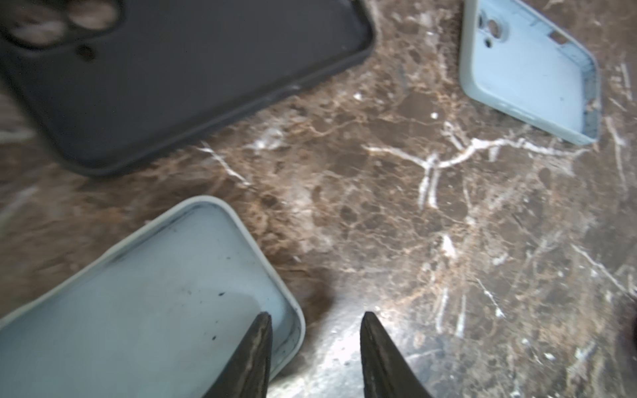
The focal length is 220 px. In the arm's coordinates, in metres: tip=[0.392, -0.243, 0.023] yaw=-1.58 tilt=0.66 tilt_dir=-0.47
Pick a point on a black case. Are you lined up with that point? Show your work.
Black case: at (173, 79)
Going straight down, the gripper lands at: (305, 316)
Gap right in the picture ≈ -0.059 m
Gap up in the picture ≈ 0.096 m
Picture right, in the arm's axes = (cos(yaw), sin(yaw)) = (cos(-1.58), sin(-1.58)) = (-0.009, -1.000)
Picture up, in the arm's axes = (-sin(yaw), cos(yaw)) = (1.000, -0.009)
Move = gap right × picture right + gap up × picture up = -0.059 × (-0.009, -1.000) + 0.096 × (1.000, -0.009) = (0.097, 0.058) m
Goal = tip + move = (0.392, -0.243) + (0.097, 0.058) = (0.489, -0.185) m
Distance to move = √(0.097² + 0.058²) = 0.113 m
Lined up (within 0.02 m)? 0.113 ≥ 0.02, so no
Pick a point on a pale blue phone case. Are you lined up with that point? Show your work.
Pale blue phone case: at (138, 310)
Going straight down, the gripper lands at: (305, 316)
Gap right in the picture ≈ -0.067 m
Gap up in the picture ≈ 0.009 m
Picture right, in the arm's axes = (cos(yaw), sin(yaw)) = (cos(-1.58), sin(-1.58)) = (-0.009, -1.000)
Picture up, in the arm's axes = (-sin(yaw), cos(yaw)) = (1.000, -0.009)
Move = gap right × picture right + gap up × picture up = -0.067 × (-0.009, -1.000) + 0.009 × (1.000, -0.009) = (0.010, 0.067) m
Goal = tip + move = (0.392, -0.243) + (0.010, 0.067) = (0.402, -0.176) m
Distance to move = √(0.010² + 0.067²) = 0.068 m
Lined up (within 0.02 m)? 0.068 ≥ 0.02, so no
